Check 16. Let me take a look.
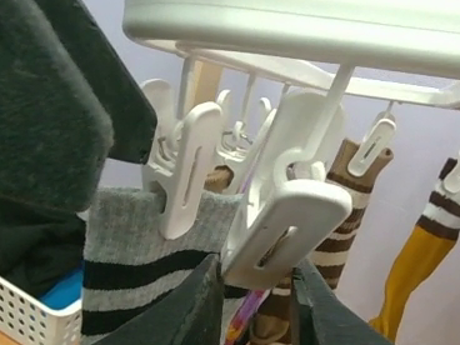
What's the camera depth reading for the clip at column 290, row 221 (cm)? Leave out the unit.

11.3

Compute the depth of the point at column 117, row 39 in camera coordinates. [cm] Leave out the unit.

74.9

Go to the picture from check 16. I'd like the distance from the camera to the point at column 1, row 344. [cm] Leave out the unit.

60.6

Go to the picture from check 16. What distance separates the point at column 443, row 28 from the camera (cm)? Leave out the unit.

9.0

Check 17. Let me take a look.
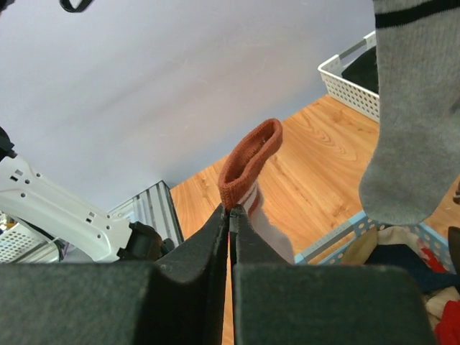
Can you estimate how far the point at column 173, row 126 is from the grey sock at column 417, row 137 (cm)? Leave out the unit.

58.1

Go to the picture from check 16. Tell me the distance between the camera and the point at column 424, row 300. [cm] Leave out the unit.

60.8

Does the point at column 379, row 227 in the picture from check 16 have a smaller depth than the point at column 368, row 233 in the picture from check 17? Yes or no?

no

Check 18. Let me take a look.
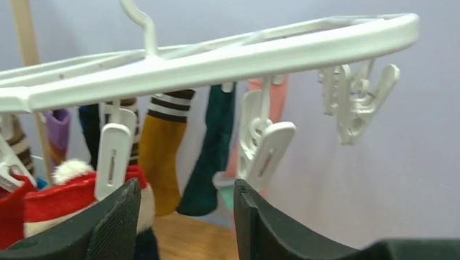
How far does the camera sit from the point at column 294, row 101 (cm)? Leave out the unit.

60.4

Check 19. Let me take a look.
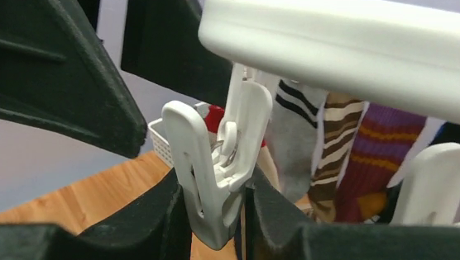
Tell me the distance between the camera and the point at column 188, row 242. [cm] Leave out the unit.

12.5

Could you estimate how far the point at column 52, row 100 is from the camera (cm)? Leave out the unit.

11.4

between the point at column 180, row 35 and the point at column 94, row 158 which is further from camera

point at column 94, row 158

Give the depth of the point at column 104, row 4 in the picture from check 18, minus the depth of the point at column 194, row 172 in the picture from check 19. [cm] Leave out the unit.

50.7

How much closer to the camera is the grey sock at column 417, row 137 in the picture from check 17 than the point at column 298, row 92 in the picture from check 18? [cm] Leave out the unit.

33.7

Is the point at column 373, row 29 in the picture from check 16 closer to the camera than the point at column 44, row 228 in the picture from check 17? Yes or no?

yes

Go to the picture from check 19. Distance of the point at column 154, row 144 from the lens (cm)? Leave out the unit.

84.0

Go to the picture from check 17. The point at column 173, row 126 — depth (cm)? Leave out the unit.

75.2

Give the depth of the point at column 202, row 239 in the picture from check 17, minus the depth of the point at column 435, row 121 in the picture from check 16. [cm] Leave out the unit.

-45.7

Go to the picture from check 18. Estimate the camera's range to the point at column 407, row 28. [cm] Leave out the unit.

13.1

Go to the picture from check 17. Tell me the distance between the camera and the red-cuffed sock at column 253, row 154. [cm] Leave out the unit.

15.3

